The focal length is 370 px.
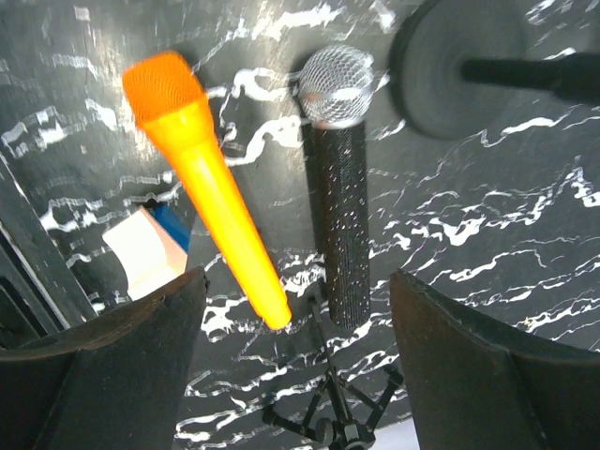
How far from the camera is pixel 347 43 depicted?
0.873ft

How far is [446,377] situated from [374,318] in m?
0.30

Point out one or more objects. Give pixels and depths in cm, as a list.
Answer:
- orange microphone (207, 179): 24.9 cm
- black microphone (337, 197): 27.9 cm

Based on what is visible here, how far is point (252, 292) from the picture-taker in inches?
12.10

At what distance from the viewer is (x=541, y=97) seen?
315mm

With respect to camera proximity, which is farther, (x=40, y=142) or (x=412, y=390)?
(x=40, y=142)

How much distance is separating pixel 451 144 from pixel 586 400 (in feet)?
0.98

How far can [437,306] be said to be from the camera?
4.03 inches

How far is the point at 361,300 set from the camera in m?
0.33

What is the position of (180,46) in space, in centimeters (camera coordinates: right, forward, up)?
(-8.1, 24.6, 12.3)

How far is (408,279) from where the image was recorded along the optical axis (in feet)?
0.42

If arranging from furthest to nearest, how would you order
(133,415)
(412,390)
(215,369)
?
(215,369)
(412,390)
(133,415)

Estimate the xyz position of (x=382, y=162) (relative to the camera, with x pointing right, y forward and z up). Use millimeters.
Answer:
(70, 312, 56)

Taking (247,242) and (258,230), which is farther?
(258,230)

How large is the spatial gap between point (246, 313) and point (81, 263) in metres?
0.15

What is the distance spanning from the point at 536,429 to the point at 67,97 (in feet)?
0.98

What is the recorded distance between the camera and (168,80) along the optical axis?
0.22m

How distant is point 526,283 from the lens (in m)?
0.41
